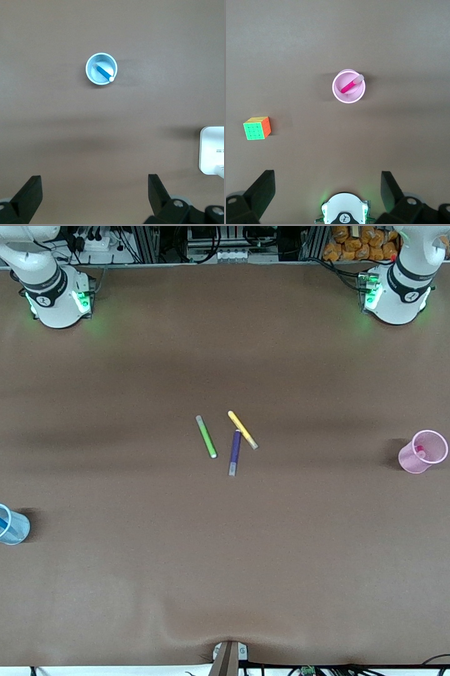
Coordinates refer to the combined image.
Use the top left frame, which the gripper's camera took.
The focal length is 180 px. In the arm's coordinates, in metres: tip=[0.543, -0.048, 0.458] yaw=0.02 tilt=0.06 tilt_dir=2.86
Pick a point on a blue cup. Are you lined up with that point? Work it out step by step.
Blue cup: pixel (87, 70)
Where the gripper would land: (110, 117)
Error right in the picture ≈ -0.062 m
Error up in the picture ≈ 0.148 m
Picture right, in the arm's axes = (cos(yaw), sin(yaw)) = (cos(0.02), sin(0.02)) = (1.000, 0.020)
Picture up, in the arm's axes = (-sin(yaw), cos(yaw)) = (-0.020, 1.000)
Move = error right · picture right + error up · picture up = -0.062 · (1.000, 0.020) + 0.148 · (-0.020, 1.000) = (-0.065, 0.147) m
Target = tip + move = (0.543, -0.048) + (-0.065, 0.147) = (0.478, 0.099) m
Length of the move = √((-0.065)² + 0.147²) = 0.161 m
Lined up (within 0.02 m)? 0.161 ≥ 0.02, so no
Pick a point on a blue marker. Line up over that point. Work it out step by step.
Blue marker: pixel (105, 73)
Where the gripper would land: (110, 117)
Error right in the picture ≈ -0.013 m
Error up in the picture ≈ 0.140 m
Picture right, in the arm's axes = (cos(yaw), sin(yaw)) = (cos(0.02), sin(0.02)) = (1.000, 0.020)
Picture up, in the arm's axes = (-sin(yaw), cos(yaw)) = (-0.020, 1.000)
Move = error right · picture right + error up · picture up = -0.013 · (1.000, 0.020) + 0.140 · (-0.020, 1.000) = (-0.016, 0.140) m
Target = tip + move = (0.543, -0.048) + (-0.016, 0.140) = (0.527, 0.092) m
Length of the move = √((-0.016)² + 0.140²) = 0.141 m
Lined up already (within 0.02 m)? 0.141 ≥ 0.02, so no
